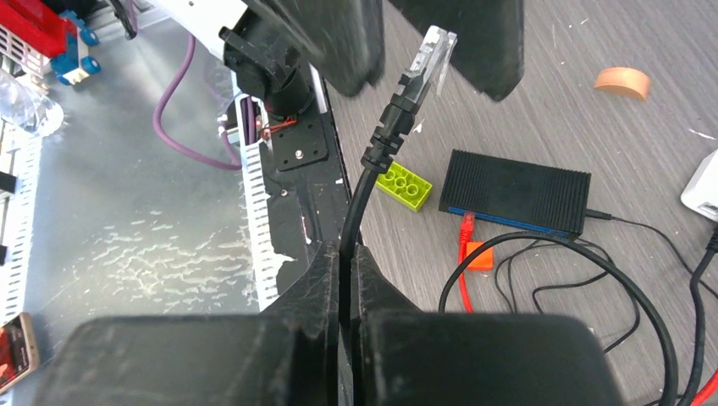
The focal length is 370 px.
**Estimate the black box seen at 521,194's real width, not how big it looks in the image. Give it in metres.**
Somewhere near 0.070 metres.

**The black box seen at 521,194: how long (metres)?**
0.137 metres end to end.

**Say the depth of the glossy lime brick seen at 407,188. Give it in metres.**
Depth: 0.405 metres.

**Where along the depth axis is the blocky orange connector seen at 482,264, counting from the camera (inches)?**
Estimated at 14.1 inches.

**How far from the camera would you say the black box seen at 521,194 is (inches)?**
14.6 inches or so.

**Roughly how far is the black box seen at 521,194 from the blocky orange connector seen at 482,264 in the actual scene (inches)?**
Just about 3.3 inches.

